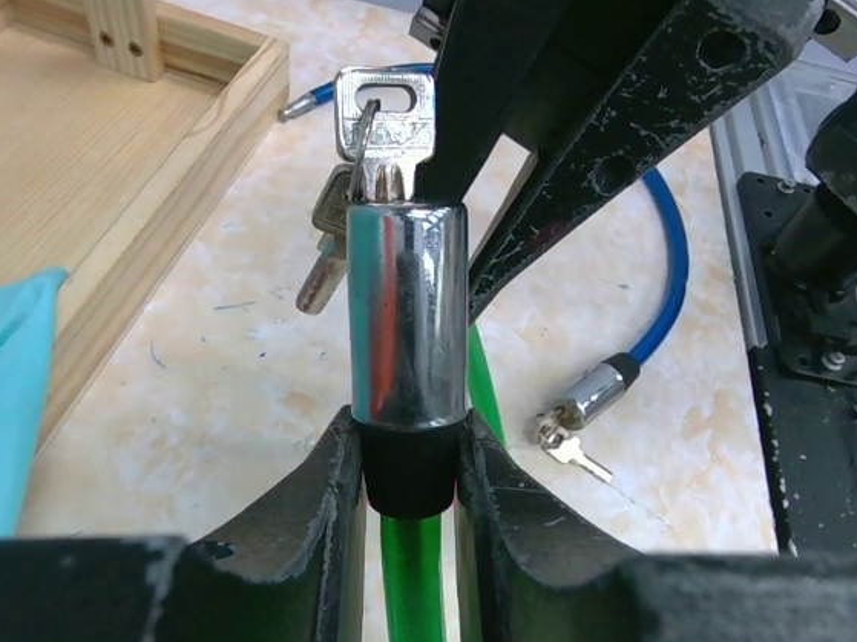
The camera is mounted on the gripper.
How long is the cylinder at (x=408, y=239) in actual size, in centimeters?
3.9 cm.
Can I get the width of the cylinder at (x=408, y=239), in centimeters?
2.1 cm.
